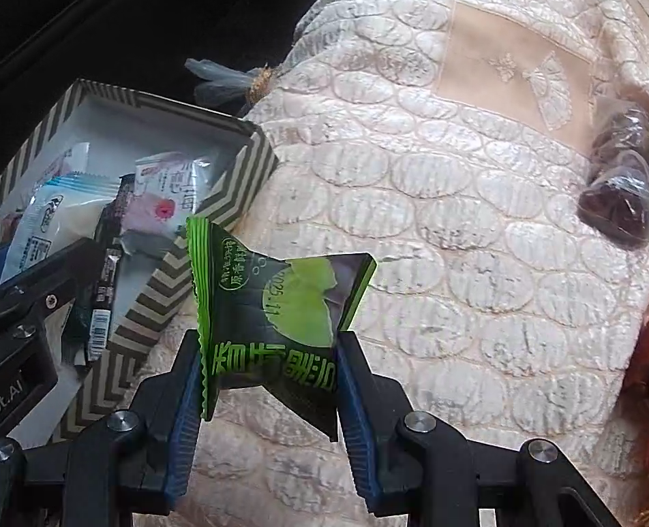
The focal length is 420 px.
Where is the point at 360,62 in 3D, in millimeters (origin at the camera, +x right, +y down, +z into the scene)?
(30, -147, 283)

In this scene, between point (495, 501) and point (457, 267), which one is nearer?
point (495, 501)

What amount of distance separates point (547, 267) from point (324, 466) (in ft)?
0.47

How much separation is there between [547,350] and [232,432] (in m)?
0.15

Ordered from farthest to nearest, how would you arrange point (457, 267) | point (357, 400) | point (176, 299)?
point (176, 299) > point (457, 267) > point (357, 400)

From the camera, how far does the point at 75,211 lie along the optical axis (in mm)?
142

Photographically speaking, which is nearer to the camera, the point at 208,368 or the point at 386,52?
the point at 208,368

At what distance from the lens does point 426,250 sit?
0.681 ft

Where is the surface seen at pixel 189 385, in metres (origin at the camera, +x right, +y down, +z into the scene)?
(-0.031, 0.029, 0.092)

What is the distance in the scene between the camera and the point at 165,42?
16.83 inches

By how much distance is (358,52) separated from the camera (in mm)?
281

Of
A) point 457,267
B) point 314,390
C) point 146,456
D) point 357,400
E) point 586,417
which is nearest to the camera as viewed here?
point 146,456

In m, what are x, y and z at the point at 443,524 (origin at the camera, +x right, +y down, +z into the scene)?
(0.020, 0.041, 0.055)

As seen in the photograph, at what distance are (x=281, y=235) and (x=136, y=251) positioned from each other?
9.3 centimetres

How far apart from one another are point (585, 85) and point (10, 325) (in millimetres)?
404

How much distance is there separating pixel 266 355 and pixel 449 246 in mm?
132

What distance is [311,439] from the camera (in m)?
0.18

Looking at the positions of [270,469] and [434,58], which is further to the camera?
[434,58]

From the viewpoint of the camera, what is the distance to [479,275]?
19.7cm

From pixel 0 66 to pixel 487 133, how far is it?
40.5cm

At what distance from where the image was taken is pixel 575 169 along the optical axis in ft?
0.85

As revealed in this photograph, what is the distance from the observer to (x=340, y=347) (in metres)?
0.11

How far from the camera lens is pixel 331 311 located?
0.378ft
